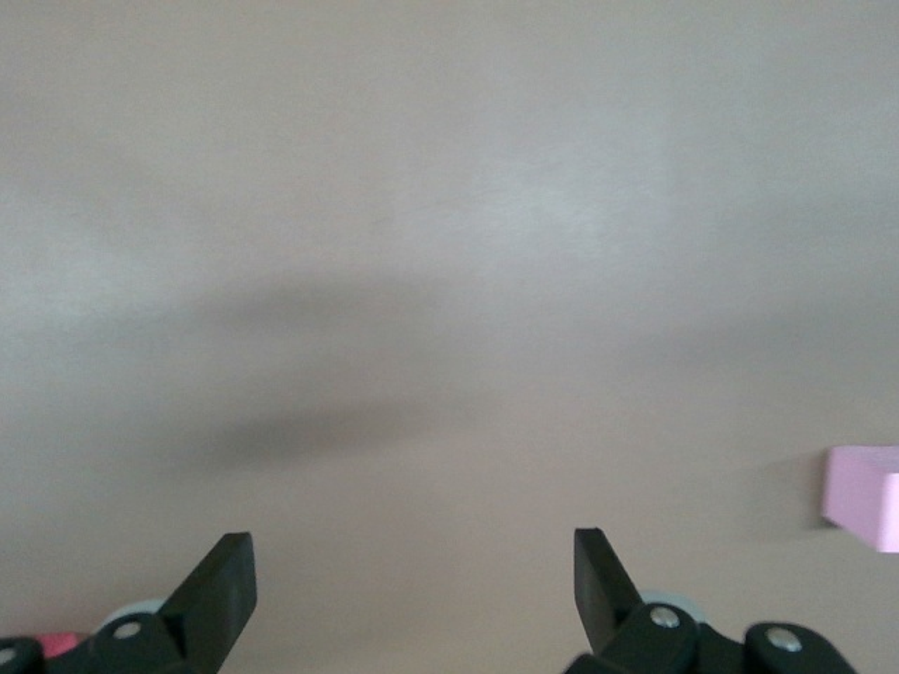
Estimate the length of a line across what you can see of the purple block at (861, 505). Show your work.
Actual size ≈ 7.1 cm
Edge pixels: (861, 447), (861, 538)
Size in the image = 538 - 447 = 91 px
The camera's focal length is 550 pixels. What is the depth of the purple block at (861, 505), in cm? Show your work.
Depth = focal length * actual size / size in the image = 550 * 7.1 / 91 = 42.9 cm
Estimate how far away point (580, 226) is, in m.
0.407
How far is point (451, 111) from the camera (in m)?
0.391
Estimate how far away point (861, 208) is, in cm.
41.6
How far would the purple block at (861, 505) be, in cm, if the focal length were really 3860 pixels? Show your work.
Depth = focal length * actual size / size in the image = 3860 * 7.1 / 91 = 301.2 cm
